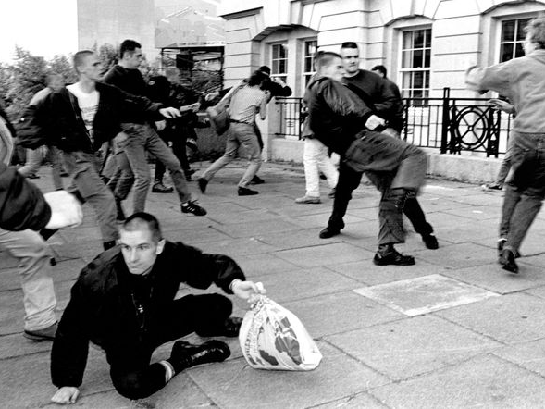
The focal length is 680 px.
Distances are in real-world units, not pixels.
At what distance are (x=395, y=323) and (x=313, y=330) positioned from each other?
0.52m

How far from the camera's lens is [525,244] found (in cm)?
632

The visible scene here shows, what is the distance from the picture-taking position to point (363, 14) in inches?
564

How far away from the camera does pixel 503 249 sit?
5.22m

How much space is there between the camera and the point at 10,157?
4.39m

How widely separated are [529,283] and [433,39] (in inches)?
354

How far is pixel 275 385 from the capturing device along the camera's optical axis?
3.36 m

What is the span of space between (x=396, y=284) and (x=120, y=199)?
3900mm

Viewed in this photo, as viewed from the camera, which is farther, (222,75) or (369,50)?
(222,75)

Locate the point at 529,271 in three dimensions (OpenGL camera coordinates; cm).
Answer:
(205, -53, -534)

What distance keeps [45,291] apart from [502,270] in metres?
3.46

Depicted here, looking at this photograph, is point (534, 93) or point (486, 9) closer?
point (534, 93)

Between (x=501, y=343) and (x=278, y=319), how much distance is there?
139 centimetres

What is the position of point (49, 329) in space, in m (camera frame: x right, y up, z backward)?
(-1.30, -0.73, -3.97)

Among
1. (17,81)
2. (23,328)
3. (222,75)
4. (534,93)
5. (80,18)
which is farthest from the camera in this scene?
(80,18)

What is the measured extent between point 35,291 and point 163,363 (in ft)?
3.41

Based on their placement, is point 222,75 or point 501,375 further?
point 222,75

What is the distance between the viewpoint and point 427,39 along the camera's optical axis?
13.7 m

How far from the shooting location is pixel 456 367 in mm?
3483

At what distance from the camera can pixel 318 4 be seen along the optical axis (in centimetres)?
1525

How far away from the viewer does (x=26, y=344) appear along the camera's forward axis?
4014 mm

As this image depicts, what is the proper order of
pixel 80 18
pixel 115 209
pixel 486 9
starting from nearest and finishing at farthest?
pixel 115 209 < pixel 486 9 < pixel 80 18

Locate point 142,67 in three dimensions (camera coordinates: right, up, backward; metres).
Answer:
(-3.86, 4.07, -20.15)
